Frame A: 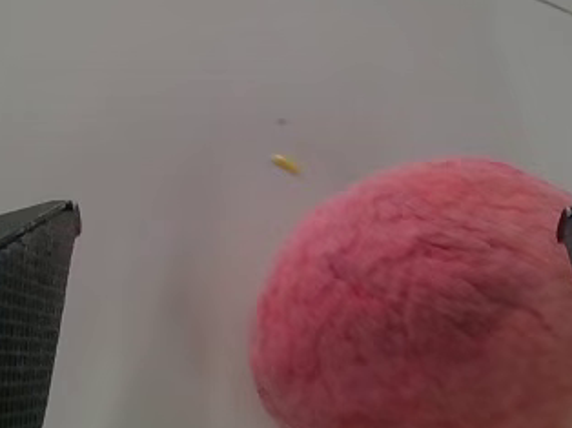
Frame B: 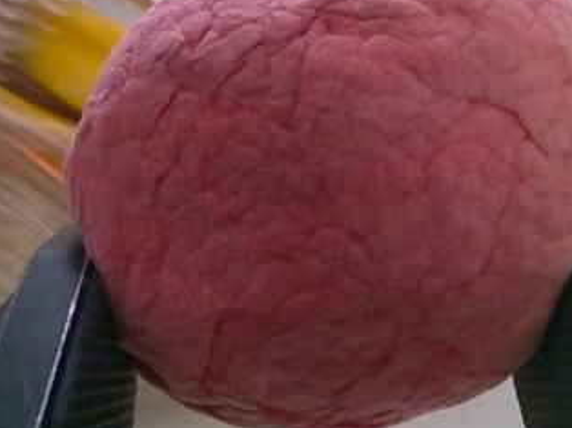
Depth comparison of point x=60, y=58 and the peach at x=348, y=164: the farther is point x=60, y=58.
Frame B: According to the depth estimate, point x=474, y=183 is 2.7 in from the camera.
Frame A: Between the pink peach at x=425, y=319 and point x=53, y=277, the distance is 2.1 in.
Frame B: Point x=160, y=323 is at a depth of 2.9 in.
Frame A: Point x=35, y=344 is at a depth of 3.3 in.
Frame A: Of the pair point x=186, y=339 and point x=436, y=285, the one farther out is point x=186, y=339.
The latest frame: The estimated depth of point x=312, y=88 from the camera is 2.7 in.
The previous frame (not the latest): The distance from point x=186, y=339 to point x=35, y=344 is 2.4 in.
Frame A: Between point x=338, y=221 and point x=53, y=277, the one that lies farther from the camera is point x=338, y=221.
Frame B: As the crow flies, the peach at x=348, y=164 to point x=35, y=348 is 1.3 in.
